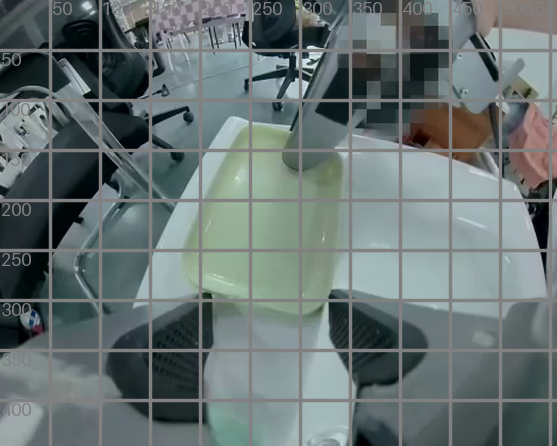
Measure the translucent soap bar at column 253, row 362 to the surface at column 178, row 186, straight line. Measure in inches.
approx. 30.3 inches

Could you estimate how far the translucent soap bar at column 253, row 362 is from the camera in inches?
approx. 3.4 inches

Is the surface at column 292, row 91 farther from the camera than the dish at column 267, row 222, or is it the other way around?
the surface at column 292, row 91

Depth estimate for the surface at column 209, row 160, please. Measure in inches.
approx. 5.3 inches

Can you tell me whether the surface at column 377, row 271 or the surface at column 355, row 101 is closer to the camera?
the surface at column 355, row 101

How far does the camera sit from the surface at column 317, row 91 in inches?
approx. 2.8 inches

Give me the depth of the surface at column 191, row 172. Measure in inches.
approx. 28.3 inches

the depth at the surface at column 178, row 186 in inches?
approx. 27.0 inches

